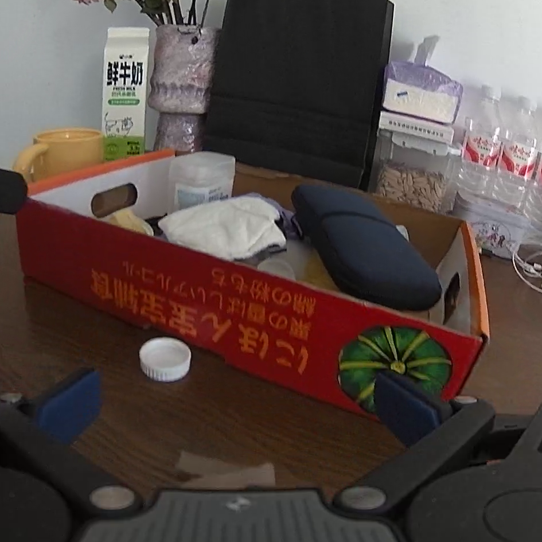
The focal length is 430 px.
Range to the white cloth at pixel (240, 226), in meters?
About 0.282 m.
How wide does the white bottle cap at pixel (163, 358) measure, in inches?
Somewhere near 1.2 in.
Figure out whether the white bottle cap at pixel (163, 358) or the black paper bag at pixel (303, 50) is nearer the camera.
The white bottle cap.
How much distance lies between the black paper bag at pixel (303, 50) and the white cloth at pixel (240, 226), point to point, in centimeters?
I get 40.2 cm.
